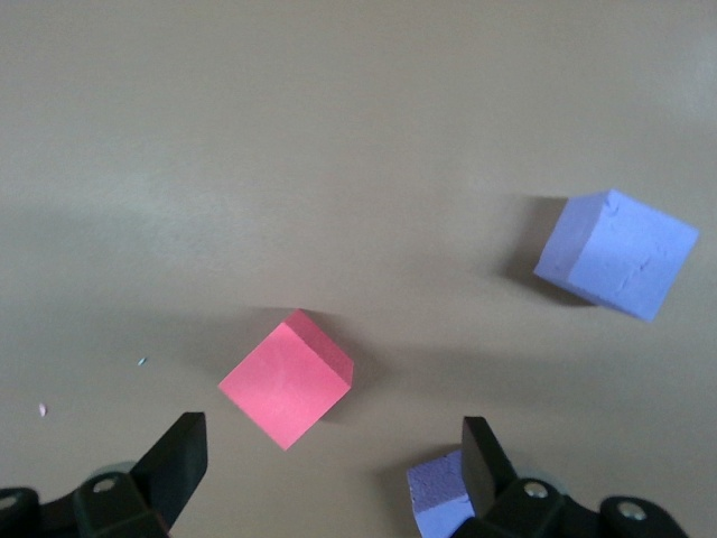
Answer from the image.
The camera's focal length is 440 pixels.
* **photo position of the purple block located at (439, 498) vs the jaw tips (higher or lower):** lower
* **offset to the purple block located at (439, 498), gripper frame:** right: 6.1 cm, then down: 9.6 cm, then forward: 11.3 cm
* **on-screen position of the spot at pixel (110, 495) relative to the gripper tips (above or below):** below
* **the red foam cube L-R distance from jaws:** left: 3.0 cm
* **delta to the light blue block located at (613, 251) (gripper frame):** right: 16.2 cm, then up: 6.7 cm, then forward: 10.3 cm
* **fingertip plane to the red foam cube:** 10.7 cm
